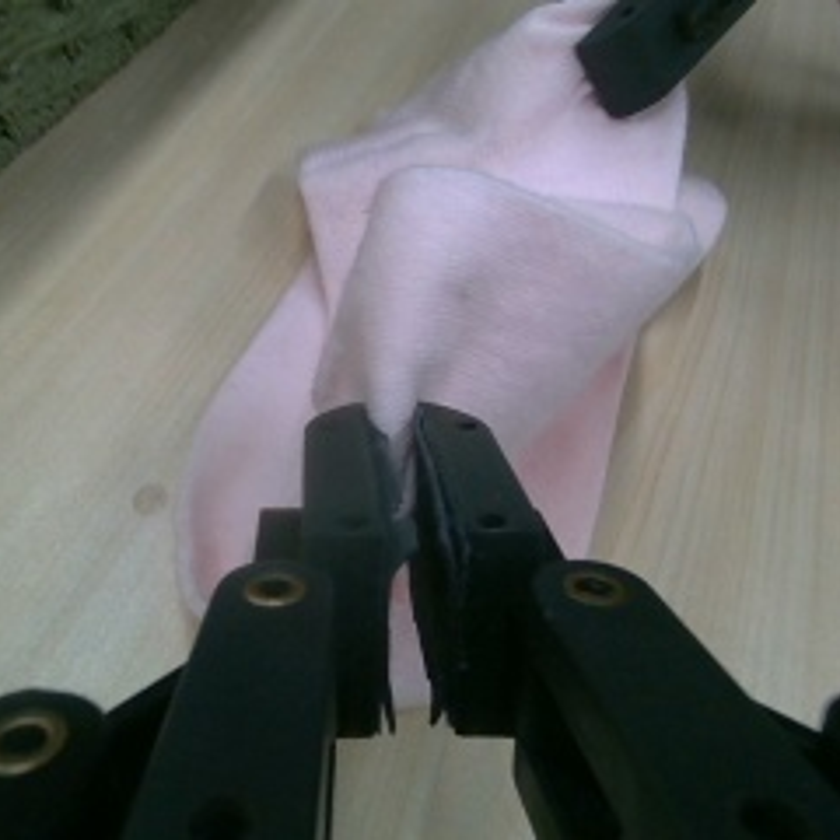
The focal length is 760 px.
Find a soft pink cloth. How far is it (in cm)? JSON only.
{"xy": [512, 218], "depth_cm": 13.5}
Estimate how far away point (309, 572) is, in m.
0.073
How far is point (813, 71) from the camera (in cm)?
28.5
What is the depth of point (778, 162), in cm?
24.5
